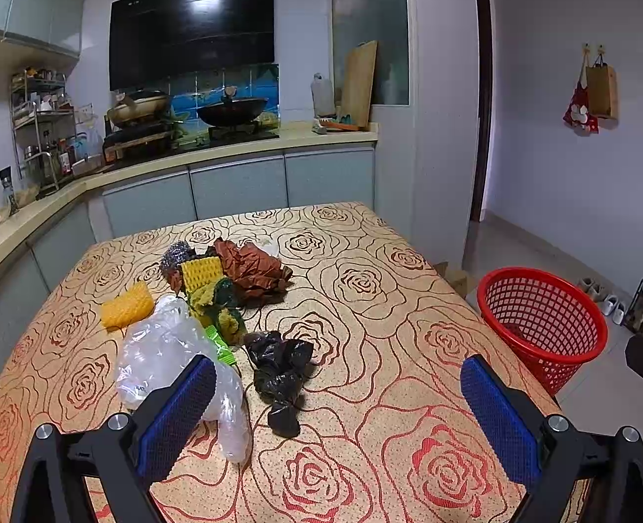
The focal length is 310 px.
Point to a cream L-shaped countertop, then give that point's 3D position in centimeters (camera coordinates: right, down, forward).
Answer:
(257, 144), at (-23.5, -43.0, 104.8)

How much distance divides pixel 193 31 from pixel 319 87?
745mm

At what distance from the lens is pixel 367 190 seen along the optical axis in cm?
127.3

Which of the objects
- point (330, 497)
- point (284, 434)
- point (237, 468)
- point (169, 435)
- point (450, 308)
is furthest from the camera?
point (450, 308)

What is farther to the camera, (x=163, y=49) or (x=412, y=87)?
(x=163, y=49)

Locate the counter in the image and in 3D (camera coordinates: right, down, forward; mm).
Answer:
(386, 441), at (48, 134, 196)

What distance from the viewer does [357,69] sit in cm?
113.5

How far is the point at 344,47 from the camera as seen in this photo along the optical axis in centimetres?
126.8

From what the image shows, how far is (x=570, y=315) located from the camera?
35.2 centimetres

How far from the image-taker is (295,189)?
116.9 cm

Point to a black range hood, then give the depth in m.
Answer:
[191, 30], 1.057 m

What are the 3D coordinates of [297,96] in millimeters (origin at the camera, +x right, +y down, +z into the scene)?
(-139, -899, 1494)

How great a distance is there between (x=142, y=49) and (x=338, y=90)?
1.054m

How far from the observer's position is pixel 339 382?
9.92 inches

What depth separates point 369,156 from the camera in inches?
47.45

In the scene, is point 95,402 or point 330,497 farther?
point 95,402

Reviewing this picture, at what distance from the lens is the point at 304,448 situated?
19.5cm

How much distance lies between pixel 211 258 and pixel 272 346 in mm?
130

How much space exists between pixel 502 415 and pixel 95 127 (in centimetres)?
179.9

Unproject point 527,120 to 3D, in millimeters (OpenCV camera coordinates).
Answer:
(1471, -1046, 1667)
